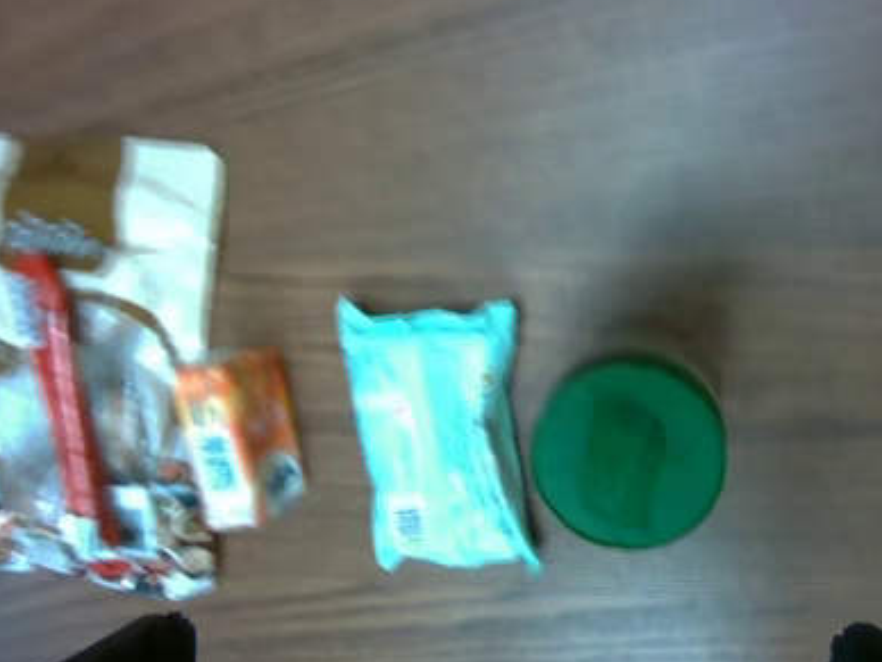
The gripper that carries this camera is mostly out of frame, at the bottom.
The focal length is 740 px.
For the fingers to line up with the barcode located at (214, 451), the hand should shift 0.129 meters left.
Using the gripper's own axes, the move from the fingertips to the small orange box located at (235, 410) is 0.121 meters left, 0.068 meters down and 0.210 meters forward.
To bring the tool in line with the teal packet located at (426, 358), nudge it left.
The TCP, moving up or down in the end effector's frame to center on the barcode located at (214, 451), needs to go 0.084 meters down.
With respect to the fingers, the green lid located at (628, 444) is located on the right.
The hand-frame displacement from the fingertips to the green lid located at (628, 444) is 0.036 meters right, 0.045 meters down and 0.138 meters forward.
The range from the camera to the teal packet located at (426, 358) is 0.310 meters.
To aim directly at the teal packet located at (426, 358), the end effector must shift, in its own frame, down.
